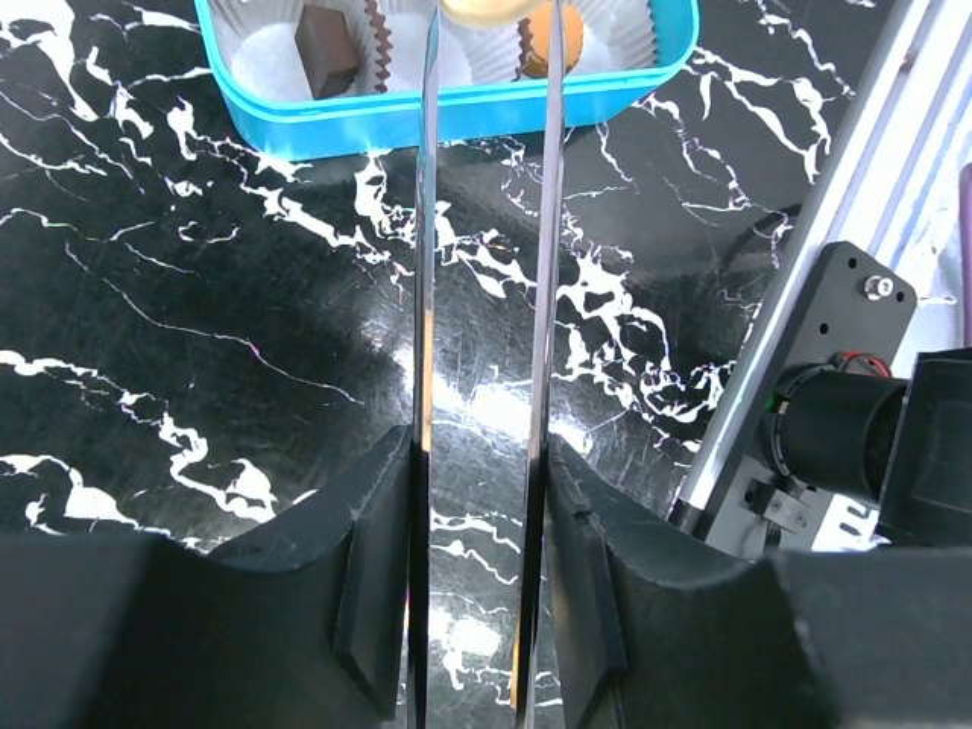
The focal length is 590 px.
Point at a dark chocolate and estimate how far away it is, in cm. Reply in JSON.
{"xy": [322, 53], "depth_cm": 22.6}
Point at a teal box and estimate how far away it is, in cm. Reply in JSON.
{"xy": [456, 110], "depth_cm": 22.4}
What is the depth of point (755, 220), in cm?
31.5
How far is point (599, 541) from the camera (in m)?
0.082
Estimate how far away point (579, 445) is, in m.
0.297
